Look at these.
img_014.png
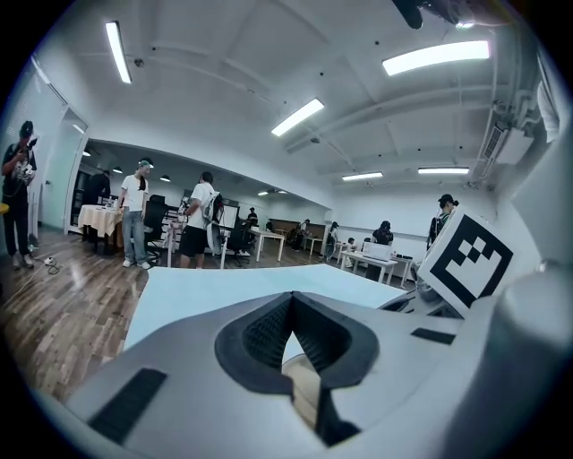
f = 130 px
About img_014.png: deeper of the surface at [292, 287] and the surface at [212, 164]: the surface at [212, 164]
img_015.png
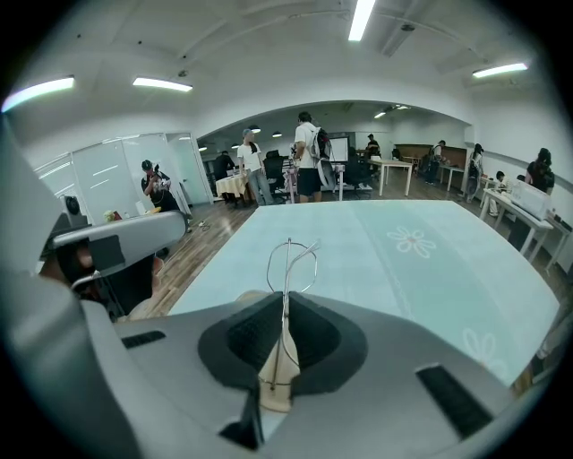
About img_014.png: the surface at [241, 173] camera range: 3.15 metres
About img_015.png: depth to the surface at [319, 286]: 0.26 metres
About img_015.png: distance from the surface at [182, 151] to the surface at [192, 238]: 2.71 metres
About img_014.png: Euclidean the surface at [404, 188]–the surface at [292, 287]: 5.02 metres
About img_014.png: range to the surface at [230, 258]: 2.84 metres
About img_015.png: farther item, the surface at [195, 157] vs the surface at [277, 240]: the surface at [195, 157]
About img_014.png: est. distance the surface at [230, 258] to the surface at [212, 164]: 2.20 metres
